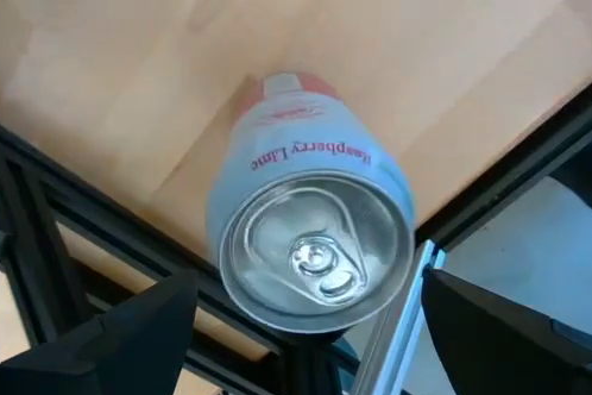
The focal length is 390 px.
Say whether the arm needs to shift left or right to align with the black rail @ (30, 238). left
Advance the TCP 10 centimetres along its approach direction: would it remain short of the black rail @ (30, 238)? No
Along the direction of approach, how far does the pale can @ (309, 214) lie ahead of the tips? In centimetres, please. 1.2
